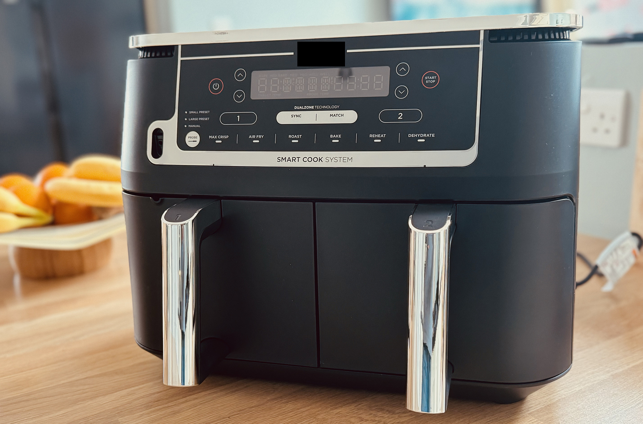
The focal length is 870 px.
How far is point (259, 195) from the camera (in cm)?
94.7
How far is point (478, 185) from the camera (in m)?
0.888
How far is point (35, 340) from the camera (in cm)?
114.0
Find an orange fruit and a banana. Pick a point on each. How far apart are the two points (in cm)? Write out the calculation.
Orange fruit: pixel (72, 213), depth ≈ 135.2 cm
Banana: pixel (85, 191), depth ≈ 131.0 cm
Difference in the image plane ≈ 4.5 cm
Depth difference = 135.2 - 131.0 = 4.2 cm
Total distance = √(difference in the image plane² + depth difference²) = √(4.5² + 4.2²) = 6.2 cm
